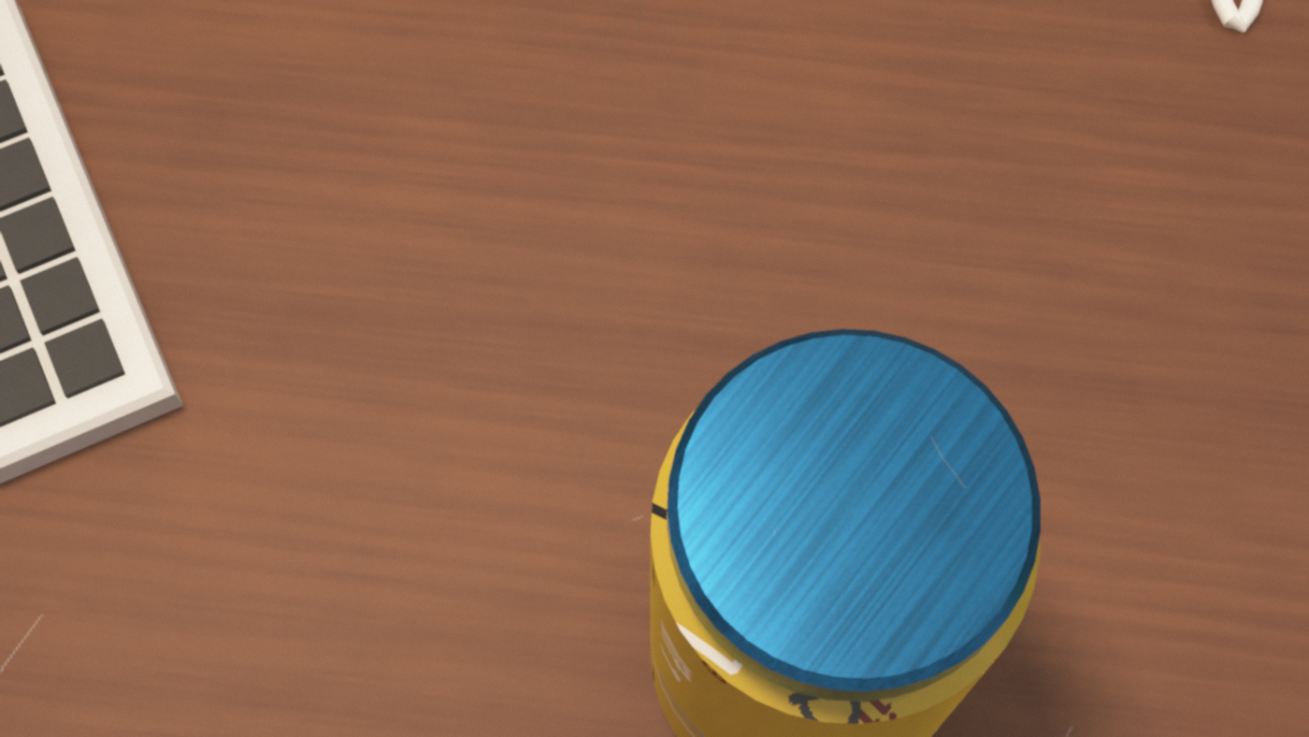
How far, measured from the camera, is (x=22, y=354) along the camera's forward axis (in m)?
0.537

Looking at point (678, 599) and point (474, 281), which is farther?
point (474, 281)

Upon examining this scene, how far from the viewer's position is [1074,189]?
0.571 meters

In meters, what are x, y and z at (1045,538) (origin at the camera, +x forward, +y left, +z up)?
(0.539, -0.102, -0.044)

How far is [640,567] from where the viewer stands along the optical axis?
53.7 centimetres

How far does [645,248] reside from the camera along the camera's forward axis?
1.855 feet

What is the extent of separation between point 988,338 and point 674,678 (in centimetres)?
15.5

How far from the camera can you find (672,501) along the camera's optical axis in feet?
1.271

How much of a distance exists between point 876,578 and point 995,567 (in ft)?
0.072

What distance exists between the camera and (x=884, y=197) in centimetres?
57.0

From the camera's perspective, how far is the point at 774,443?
0.390 m

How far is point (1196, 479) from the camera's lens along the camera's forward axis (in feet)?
1.787

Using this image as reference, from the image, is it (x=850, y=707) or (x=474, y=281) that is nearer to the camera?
(x=850, y=707)

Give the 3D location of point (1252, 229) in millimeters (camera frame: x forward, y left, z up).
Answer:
(567, -163, 38)

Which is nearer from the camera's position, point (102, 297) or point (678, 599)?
point (678, 599)

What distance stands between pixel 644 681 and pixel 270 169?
0.575 feet

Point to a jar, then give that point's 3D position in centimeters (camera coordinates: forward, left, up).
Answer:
(839, 542), at (38.4, -3.4, -3.2)

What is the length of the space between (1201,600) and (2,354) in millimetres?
317
